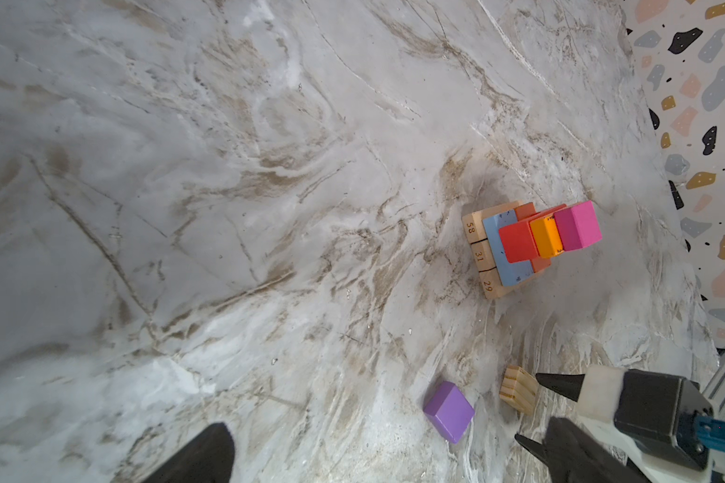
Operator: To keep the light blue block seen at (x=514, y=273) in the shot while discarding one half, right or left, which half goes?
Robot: Left.
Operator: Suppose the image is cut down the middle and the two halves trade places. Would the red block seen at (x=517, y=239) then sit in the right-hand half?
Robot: No.
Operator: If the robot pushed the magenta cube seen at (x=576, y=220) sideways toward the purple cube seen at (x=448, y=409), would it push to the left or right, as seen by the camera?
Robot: Left.
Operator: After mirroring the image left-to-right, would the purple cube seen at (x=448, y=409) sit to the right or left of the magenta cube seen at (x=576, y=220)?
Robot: Right.
